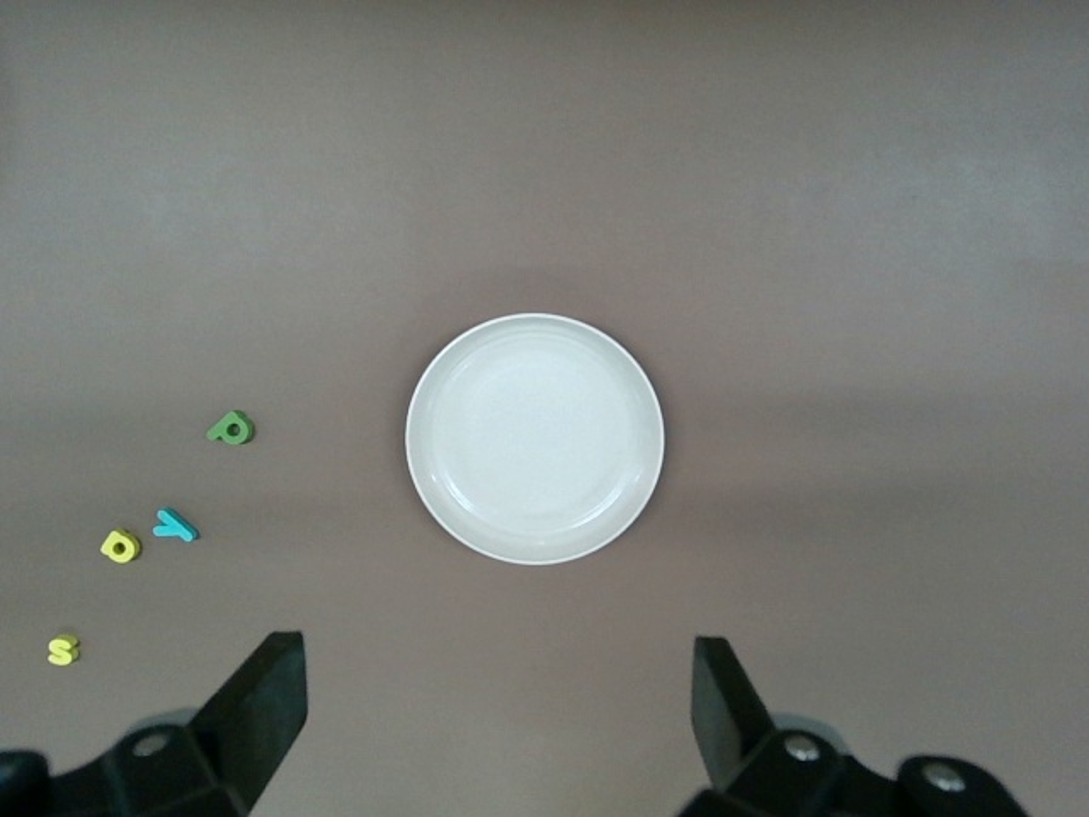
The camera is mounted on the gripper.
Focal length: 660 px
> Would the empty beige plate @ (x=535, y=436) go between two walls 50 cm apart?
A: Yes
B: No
A
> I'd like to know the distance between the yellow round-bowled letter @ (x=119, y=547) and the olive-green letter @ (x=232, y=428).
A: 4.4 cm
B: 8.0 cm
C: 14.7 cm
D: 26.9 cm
C
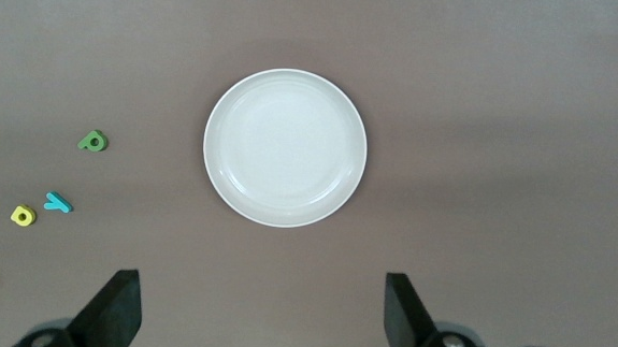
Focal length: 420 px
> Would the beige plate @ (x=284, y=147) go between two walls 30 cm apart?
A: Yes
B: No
A
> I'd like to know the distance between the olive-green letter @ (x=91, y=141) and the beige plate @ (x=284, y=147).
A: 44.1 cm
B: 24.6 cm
B
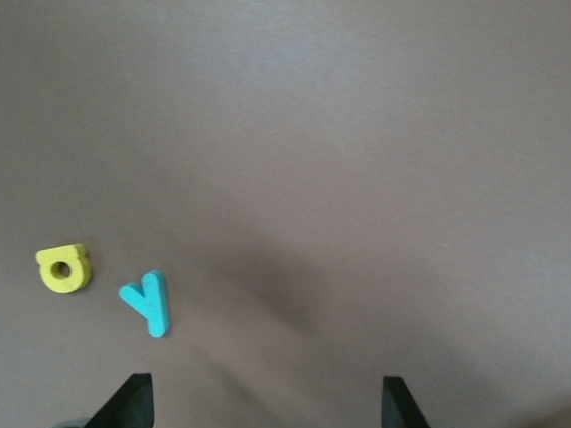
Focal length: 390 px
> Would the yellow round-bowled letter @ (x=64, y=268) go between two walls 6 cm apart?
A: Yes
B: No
A
